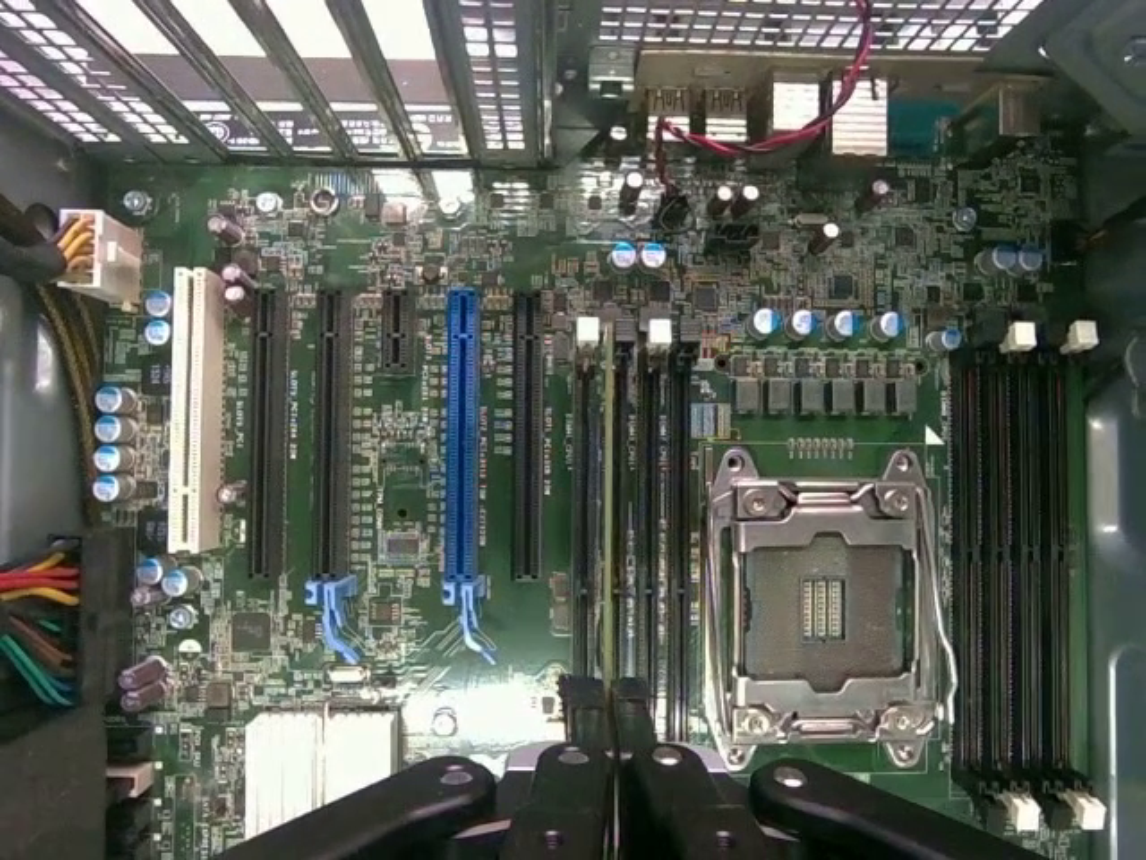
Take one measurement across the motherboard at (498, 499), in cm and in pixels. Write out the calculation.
True size ~ 31.5 cm
Endpoints: (102, 500), (1084, 498)
Size in the image = sqrt((1084 - 102)**2 + (500 - 498)**2) = 982 px
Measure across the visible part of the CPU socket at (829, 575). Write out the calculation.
True size ~ 8.3 cm
Endpoints: (826, 741), (832, 479)
Size in the image = sqrt((832 - 826)**2 + (741 - 479)**2) = 262 px
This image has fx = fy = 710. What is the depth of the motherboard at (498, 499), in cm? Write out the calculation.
Distance = focal length * true size / size in the image = 710 * 31.5 / 982 = 22.8 cm
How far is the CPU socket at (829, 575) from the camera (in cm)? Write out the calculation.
Distance = focal length * true size / size in the image = 710 * 8.3 / 262 = 22.5 cm
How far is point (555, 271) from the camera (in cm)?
23.0
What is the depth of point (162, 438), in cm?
22.3
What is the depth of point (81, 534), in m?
0.199
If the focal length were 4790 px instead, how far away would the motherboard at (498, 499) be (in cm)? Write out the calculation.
Distance = focal length * true size / size in the image = 4790 * 31.5 / 982 = 153.7 cm
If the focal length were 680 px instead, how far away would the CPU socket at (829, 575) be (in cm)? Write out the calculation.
Distance = focal length * true size / size in the image = 680 * 8.3 / 262 = 21.5 cm
